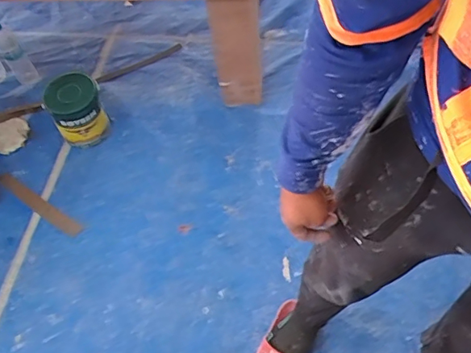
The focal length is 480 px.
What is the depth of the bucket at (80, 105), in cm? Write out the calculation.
Opposite edges: (64, 74), (88, 146)
Actual size ≈ 25.1 cm
Size in pixels = √((88 − 64)² + (146 − 74)²) = 76 px
Depth = focal length × actual size ÷ size in pixels = 480 × 25.1 ÷ 76 = 158.5 cm
